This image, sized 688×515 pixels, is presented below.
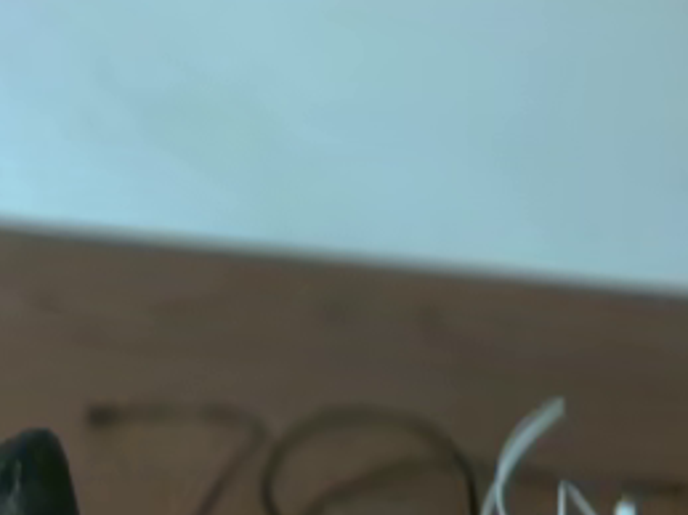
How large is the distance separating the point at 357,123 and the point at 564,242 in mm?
245

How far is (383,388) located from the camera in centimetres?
72.8

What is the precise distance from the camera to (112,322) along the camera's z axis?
0.777 m

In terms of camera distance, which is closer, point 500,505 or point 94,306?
point 500,505

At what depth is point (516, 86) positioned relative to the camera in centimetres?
77.1

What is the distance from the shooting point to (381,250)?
34.46 inches

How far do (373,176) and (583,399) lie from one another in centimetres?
28.5

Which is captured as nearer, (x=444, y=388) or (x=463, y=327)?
(x=444, y=388)

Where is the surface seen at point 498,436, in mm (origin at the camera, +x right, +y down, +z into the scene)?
(124, 143, 690)

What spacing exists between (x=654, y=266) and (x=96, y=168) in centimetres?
55.9

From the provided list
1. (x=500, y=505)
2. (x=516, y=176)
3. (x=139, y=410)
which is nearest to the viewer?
(x=500, y=505)

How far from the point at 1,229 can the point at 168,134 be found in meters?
0.195

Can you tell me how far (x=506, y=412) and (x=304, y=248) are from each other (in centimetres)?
27.7

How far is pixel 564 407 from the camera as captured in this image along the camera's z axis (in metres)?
0.720

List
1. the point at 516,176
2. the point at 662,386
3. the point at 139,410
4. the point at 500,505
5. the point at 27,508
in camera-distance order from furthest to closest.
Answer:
1. the point at 516,176
2. the point at 662,386
3. the point at 139,410
4. the point at 500,505
5. the point at 27,508

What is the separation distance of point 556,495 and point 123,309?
1.317 feet

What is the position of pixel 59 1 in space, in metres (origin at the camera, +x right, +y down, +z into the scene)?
(-0.237, -0.219, 0.762)

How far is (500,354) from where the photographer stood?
0.772 metres

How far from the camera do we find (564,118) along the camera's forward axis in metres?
0.785

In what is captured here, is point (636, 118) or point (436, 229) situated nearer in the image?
point (636, 118)

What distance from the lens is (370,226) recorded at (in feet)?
2.824

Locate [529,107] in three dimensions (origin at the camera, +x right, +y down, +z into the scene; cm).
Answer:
(17.3, -14.0, 78.2)

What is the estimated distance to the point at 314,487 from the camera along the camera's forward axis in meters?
0.640
